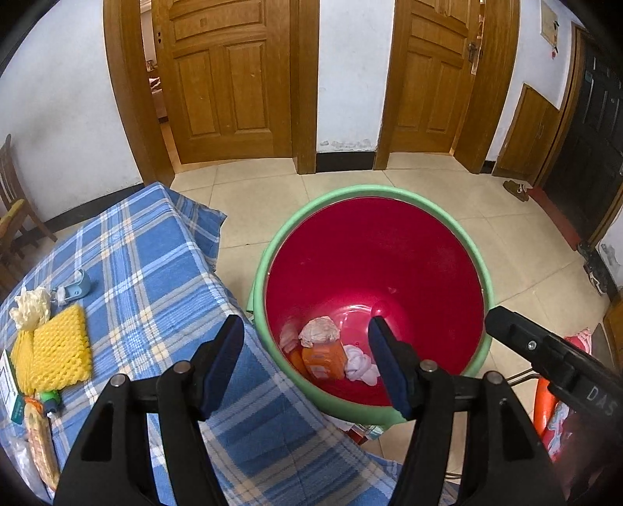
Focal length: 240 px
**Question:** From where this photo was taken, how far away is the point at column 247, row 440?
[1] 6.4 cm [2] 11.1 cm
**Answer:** [2]

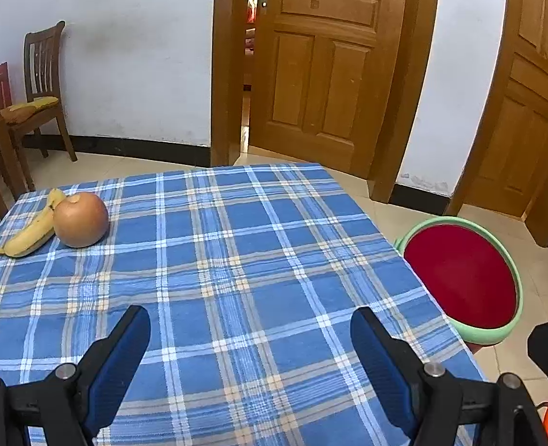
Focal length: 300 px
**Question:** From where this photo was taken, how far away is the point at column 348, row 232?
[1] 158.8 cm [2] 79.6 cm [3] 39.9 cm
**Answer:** [3]

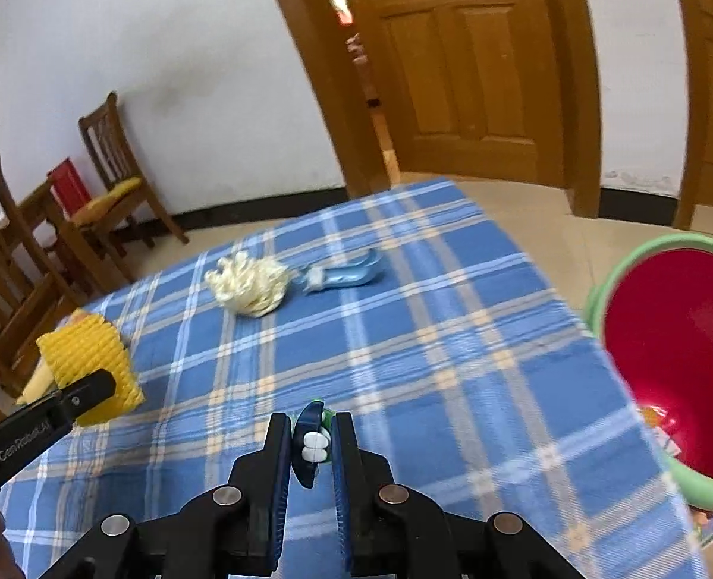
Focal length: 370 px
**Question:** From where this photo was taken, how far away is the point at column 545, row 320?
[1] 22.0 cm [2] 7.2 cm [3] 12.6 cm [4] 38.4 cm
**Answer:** [1]

